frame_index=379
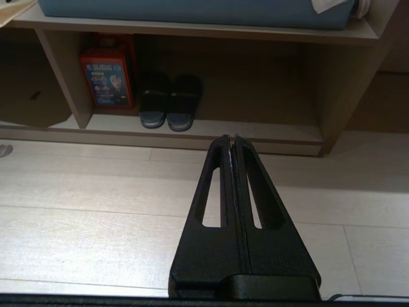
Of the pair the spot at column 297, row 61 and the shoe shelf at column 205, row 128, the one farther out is the spot at column 297, row 61.
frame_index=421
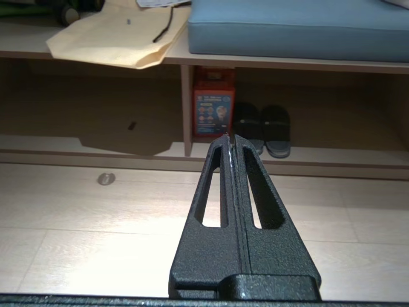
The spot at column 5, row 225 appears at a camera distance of 82.5 centimeters.
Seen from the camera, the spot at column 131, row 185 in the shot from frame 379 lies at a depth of 86.3 centimeters.
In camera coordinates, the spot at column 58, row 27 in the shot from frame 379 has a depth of 65.2 centimeters.
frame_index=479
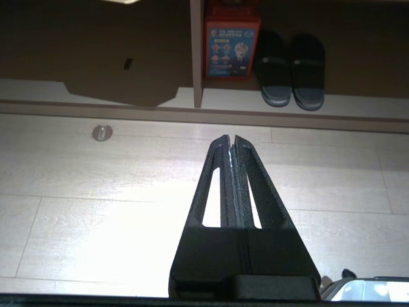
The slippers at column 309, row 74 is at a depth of 79.1 centimeters.
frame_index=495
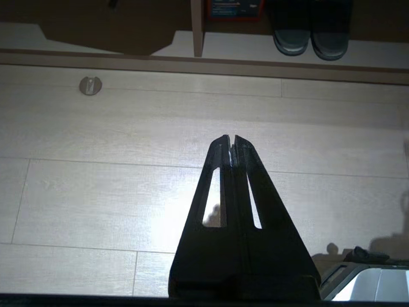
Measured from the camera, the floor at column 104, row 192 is 65.4 centimeters away.
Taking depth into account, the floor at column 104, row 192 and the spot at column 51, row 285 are 22.8 centimeters apart.
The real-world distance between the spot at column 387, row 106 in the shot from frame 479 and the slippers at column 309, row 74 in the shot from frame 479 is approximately 24.1 centimeters.
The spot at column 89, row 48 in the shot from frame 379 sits 86.1 centimeters from the camera.
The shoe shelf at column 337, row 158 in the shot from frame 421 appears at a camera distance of 95.3 centimeters.
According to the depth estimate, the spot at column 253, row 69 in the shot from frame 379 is 113.2 centimeters from the camera.
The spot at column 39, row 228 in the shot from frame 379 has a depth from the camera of 76.6 centimeters.
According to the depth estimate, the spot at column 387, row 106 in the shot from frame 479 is 78.4 centimeters from the camera.
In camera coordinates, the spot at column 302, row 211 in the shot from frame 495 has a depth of 64.4 centimeters.
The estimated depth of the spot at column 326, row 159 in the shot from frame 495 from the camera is 67.6 centimeters.
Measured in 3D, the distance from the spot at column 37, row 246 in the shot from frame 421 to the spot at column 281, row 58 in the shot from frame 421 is 84.3 centimeters.
